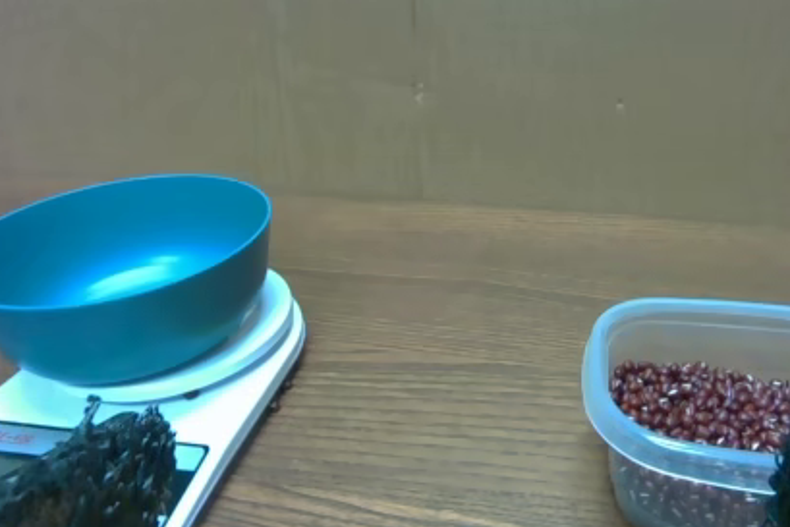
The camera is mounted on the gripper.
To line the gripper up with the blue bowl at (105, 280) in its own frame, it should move 9.9 in left and 5.5 in down.
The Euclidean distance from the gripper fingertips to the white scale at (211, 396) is 11.8 in.
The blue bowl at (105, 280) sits 15.9 in from the gripper's fingertips.
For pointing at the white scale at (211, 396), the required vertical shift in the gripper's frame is down.
